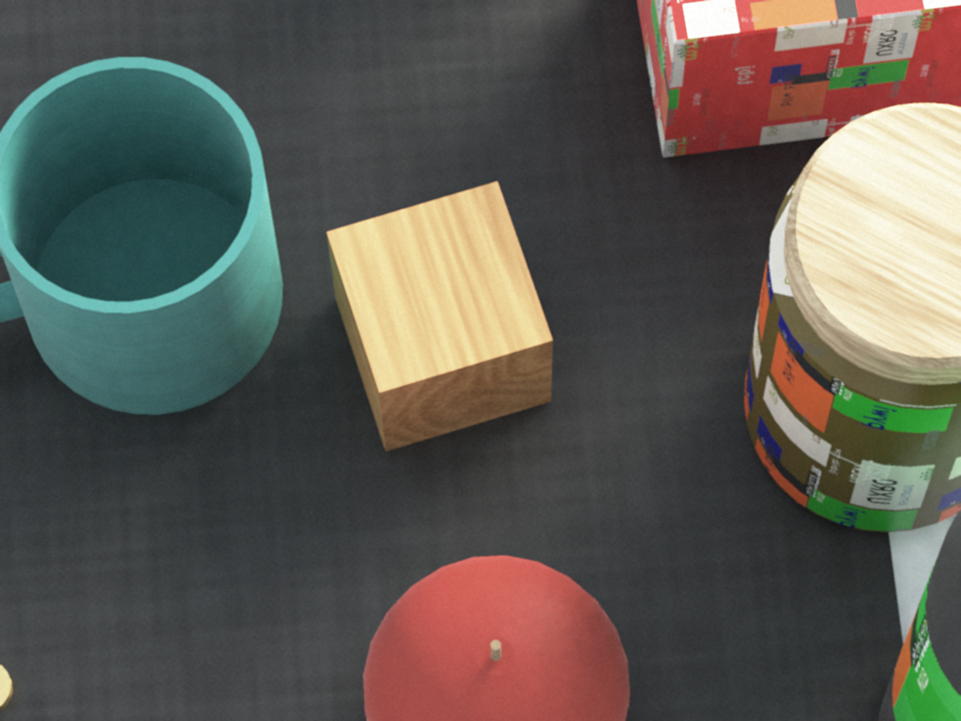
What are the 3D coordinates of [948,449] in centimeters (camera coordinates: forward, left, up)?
(86.6, -11.5, -2.2)

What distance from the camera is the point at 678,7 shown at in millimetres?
904

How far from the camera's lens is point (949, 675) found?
31.34 inches

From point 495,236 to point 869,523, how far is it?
124 mm

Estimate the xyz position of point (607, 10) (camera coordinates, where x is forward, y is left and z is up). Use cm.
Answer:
(98.6, -3.6, 9.8)

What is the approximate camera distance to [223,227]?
960 millimetres

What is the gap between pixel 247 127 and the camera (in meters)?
0.892

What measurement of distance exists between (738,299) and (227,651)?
0.168 m

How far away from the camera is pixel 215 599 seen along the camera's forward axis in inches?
36.51

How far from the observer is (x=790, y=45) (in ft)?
2.991

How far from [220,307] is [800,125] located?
175 millimetres

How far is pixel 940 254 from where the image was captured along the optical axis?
82.5cm

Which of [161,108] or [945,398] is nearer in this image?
[945,398]

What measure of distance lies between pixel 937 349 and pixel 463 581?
0.136 m

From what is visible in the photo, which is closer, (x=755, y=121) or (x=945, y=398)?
(x=945, y=398)

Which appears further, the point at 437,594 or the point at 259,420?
the point at 259,420

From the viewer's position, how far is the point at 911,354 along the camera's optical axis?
0.816m
